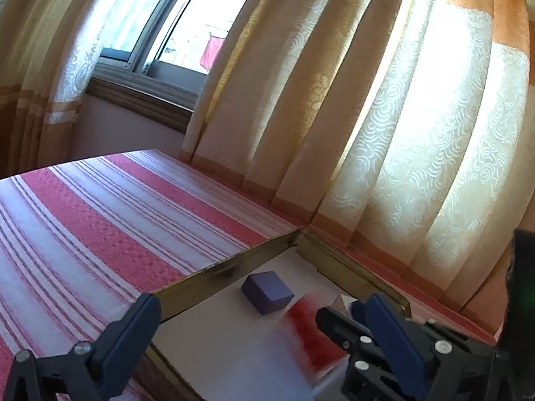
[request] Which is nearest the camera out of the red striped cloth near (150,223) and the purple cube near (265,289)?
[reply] purple cube
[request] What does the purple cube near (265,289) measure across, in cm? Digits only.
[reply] 4.4
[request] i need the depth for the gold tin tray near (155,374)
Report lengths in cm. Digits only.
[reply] 10.3
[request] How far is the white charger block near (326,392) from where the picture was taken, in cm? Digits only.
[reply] 15.3
